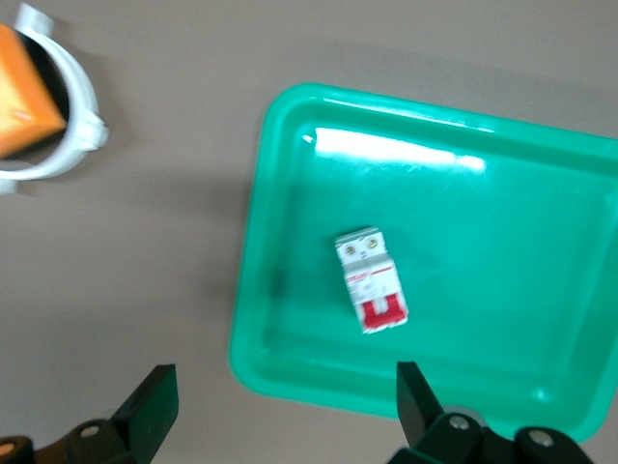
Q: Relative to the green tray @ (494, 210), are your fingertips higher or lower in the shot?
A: lower
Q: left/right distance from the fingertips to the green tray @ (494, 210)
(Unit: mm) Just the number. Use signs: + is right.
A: 171
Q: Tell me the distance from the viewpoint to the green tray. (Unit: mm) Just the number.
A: 320
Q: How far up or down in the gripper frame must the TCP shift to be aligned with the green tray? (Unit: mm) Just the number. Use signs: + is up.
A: 61
